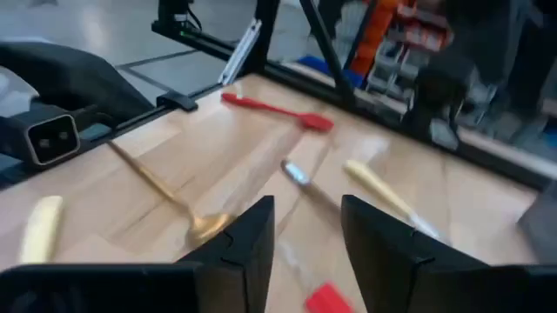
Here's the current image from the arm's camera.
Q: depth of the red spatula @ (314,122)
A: 48.2 cm
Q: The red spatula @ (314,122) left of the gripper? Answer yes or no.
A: No
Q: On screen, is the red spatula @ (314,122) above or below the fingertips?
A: Above
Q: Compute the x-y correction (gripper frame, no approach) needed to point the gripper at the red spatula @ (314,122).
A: 4.7 cm to the right; 5.5 cm down
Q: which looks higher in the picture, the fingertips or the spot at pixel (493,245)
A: The fingertips
